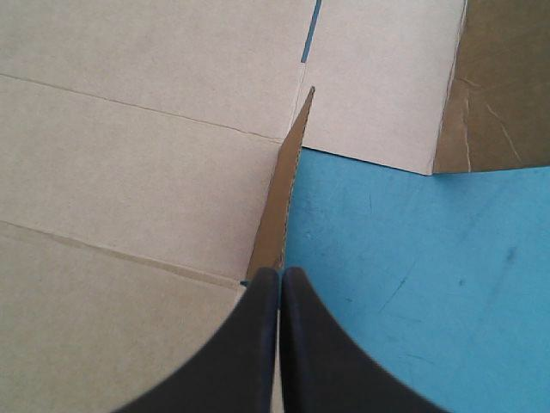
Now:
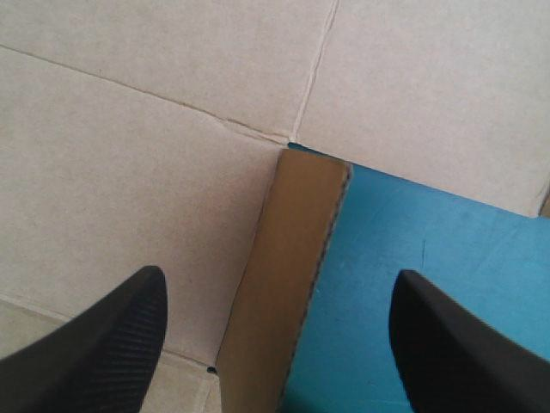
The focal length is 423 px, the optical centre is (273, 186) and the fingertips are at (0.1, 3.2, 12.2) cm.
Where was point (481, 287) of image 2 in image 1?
[409, 222]
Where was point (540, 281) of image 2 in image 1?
[444, 215]
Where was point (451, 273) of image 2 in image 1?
[389, 215]
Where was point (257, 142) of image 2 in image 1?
[265, 143]
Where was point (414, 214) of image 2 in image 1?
[362, 180]
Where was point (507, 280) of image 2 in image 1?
[423, 216]
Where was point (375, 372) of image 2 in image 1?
[351, 290]
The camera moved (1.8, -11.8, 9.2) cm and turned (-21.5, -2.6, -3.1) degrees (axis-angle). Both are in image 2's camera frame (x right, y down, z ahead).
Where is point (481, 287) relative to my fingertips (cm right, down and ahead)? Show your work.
In image 1: (409, 222)
Lens distortion: small
Without the rotation = (409, 222) rotated by (21.5, 2.6, 3.1) degrees = (438, 67)
Disparity in y = 67 - 287 = -220 px
Pixels from centre = 67 - 186 = -119 px
Depth = (focal length × move down - pixels from centre × move ahead) / disparity = (423 × (-11.8) - (-119) × 9.2) / (-220) = (-4991.4 - (-1094.8)) / (-220) = -3896.6 / (-220) = 17.7 cm
Right of the camera = (x - centre x) × depth / focal length = (481 - 273) × 17.7 / 423 = 8.7 cm
Down from the camera = (y - centre y) × depth / focal length = (287 - 186) × 17.7 / 423 = 4.2 cm
From the fingertips = (right, down, depth) - fingertips = (8.7, 4.2, 17.7) - (0.1, 3.2, 12.2) = (8.6, 1.0, 5.5) cm
Would the fingertips close on that exact spot? no
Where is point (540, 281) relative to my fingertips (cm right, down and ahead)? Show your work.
In image 1: (444, 215)
Lens distortion: small
Without the rotation = (444, 215) rotated by (21.5, 2.6, 3.1) degrees = (477, 62)
Disparity in y = 62 - 281 = -219 px
Pixels from centre = 62 - 186 = -124 px
Depth = (focal length × move down - pixels from centre × move ahead) / disparity = (423 × (-11.8) - (-124) × 9.2) / (-219) = (-4991.4 - (-1140.8)) / (-219) = -3850.6 / (-219) = 17.6 cm
Right of the camera = (x - centre x) × depth / focal length = (540 - 273) × 17.6 / 423 = 11.1 cm
Down from the camera = (y - centre y) × depth / focal length = (281 - 186) × 17.6 / 423 = 4.0 cm
From the fingertips = (right, down, depth) - fingertips = (11.1, 4.0, 17.6) - (0.1, 3.2, 12.2) = (11.0, 0.8, 5.4) cm
Would the fingertips close on that exact spot? no
